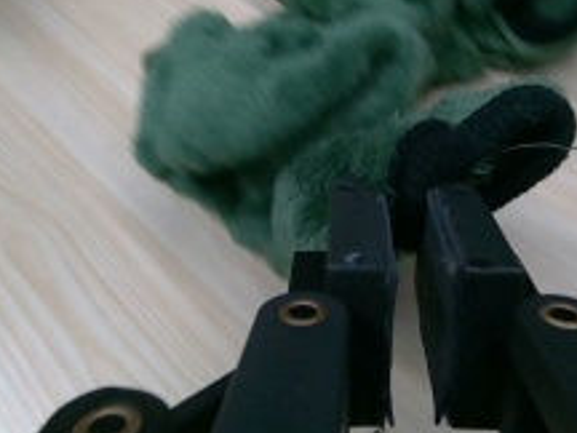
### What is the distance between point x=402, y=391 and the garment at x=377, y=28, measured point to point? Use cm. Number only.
10.9

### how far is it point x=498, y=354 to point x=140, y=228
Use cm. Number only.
15.9

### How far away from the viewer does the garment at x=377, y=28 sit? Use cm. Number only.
17.3

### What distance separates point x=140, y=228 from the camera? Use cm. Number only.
21.2

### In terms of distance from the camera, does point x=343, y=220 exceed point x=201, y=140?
no

